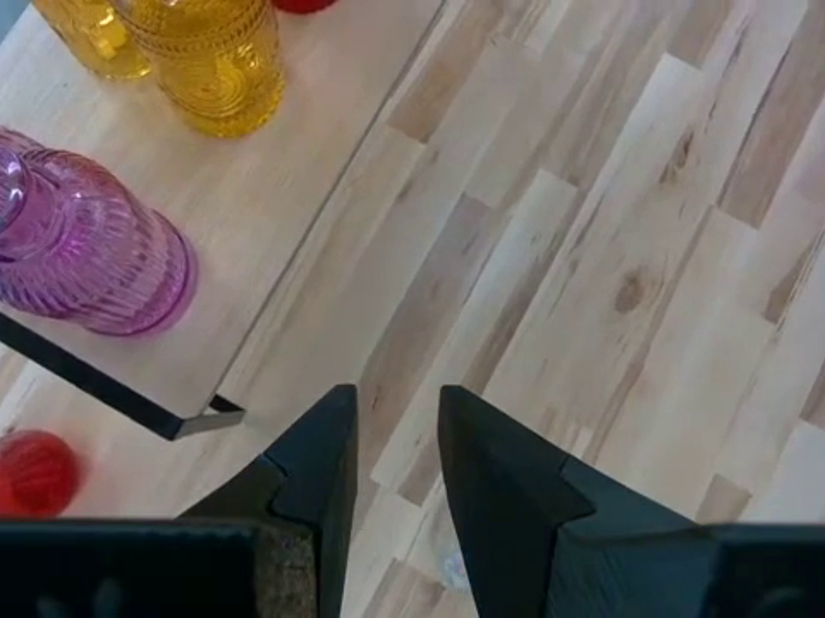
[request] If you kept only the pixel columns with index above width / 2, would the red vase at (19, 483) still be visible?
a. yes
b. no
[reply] b. no
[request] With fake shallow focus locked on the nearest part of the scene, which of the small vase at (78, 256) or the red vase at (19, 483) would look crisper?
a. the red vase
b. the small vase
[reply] b. the small vase
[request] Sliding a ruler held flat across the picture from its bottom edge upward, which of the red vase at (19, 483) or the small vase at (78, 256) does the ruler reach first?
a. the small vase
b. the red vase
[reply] b. the red vase
